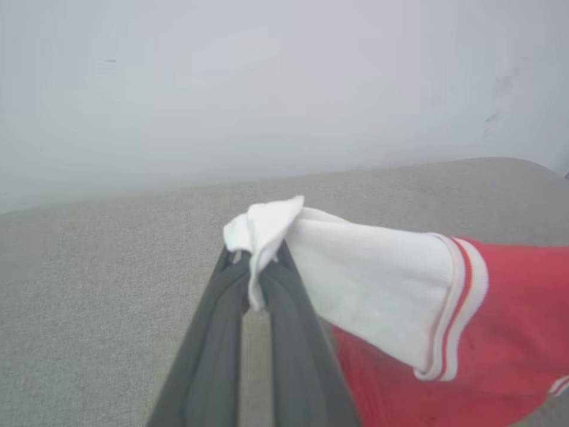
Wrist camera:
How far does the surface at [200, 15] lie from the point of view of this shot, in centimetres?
approximately 44.1 cm
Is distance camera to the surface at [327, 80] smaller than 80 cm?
yes
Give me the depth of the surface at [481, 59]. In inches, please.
approximately 24.8 in
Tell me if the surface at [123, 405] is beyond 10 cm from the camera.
yes
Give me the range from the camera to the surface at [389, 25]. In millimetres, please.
approximately 534 mm
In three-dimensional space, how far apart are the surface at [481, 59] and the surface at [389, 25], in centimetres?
approximately 25.4 cm
